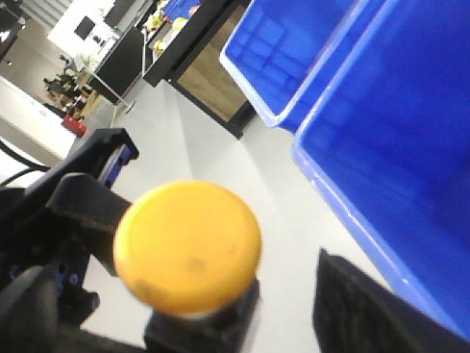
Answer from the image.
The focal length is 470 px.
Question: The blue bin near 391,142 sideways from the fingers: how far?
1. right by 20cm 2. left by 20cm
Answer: 1

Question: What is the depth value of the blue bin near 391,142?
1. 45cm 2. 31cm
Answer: 1

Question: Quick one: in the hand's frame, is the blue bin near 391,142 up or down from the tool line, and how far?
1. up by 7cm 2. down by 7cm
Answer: 2

